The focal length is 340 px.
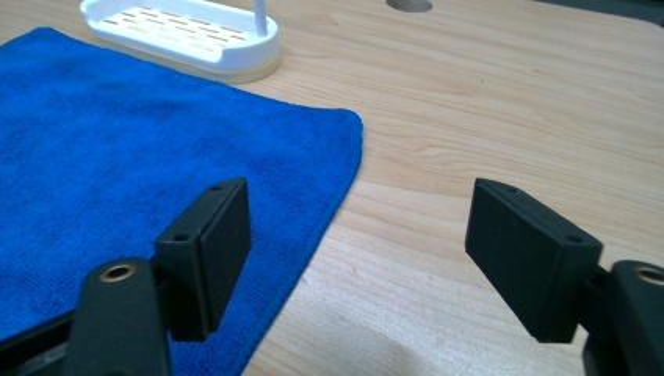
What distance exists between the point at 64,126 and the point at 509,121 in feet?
0.912

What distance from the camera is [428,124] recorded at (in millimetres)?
219

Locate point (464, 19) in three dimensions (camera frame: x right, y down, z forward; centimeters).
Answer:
(13.2, -16.7, 33.7)

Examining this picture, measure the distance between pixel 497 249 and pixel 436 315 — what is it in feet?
0.201

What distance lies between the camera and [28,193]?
0.168 metres

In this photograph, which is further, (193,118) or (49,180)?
(193,118)

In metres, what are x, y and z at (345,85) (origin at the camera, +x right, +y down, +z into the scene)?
(0.010, -0.074, 0.246)

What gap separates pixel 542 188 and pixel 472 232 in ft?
0.380

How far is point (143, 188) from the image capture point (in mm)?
171

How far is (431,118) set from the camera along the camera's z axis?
0.734ft

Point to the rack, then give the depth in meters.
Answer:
(188, 36), 0.262 meters

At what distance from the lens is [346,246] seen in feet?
0.511

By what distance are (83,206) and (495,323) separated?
0.193 m

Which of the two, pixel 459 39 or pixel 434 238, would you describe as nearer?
pixel 434 238

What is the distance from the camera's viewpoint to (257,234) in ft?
0.510

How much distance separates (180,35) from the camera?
263 millimetres

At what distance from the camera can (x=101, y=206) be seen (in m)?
0.164

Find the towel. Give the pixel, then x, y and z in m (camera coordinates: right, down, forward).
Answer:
[118,133], at (-0.124, -0.031, 0.197)

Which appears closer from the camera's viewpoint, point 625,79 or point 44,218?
point 44,218
